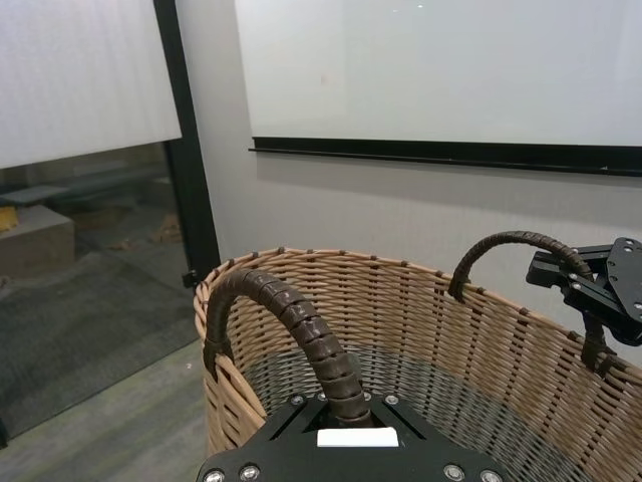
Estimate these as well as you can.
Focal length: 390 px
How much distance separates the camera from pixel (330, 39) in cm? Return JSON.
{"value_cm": 89.5}
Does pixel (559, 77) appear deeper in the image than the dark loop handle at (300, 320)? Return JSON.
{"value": true}
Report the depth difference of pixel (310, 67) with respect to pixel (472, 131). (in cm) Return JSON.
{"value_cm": 21.8}
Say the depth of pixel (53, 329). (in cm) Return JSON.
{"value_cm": 123.0}
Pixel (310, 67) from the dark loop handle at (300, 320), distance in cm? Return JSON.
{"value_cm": 95.5}
